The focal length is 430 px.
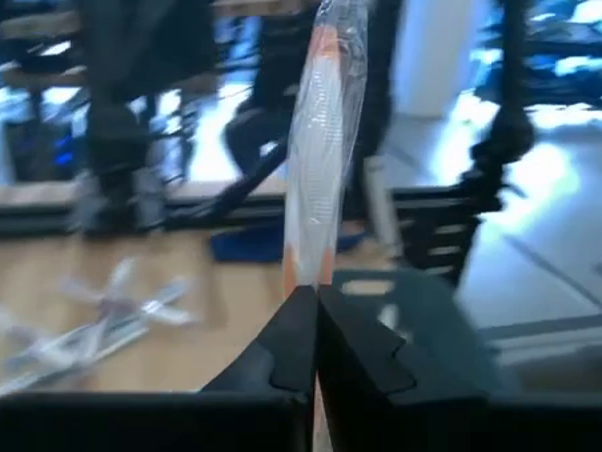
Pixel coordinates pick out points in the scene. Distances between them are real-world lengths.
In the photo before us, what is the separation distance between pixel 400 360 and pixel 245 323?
411mm

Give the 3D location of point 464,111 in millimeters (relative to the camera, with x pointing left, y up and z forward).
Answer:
(-1685, 1189, 4546)

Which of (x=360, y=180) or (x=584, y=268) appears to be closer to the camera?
(x=360, y=180)

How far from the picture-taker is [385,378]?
2.44 inches

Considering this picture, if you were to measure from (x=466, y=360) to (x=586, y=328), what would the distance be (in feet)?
6.021

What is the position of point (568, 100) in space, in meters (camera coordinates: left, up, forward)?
(-2.647, 1.245, 4.382)

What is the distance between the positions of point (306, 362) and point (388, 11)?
0.575 meters

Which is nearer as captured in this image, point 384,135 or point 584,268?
point 384,135

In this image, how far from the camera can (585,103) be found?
4.379 meters

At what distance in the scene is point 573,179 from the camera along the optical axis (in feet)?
11.202

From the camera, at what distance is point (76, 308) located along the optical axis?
0.457 m

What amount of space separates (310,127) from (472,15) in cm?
474.5

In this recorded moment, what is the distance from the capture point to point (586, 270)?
2.259 meters

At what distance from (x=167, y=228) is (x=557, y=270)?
2212 mm

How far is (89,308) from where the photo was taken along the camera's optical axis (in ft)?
1.505

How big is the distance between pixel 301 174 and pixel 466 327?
1.059 ft

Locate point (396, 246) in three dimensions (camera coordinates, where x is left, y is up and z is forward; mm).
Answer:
(-135, -28, 623)

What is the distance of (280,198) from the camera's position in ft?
2.325

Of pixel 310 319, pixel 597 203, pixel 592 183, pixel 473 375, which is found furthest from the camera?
pixel 592 183

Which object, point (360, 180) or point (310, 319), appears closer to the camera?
point (310, 319)

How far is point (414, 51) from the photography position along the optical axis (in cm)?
427.0

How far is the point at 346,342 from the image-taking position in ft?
0.248

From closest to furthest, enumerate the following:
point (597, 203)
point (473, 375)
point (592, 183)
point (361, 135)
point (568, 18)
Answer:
point (473, 375)
point (361, 135)
point (597, 203)
point (592, 183)
point (568, 18)
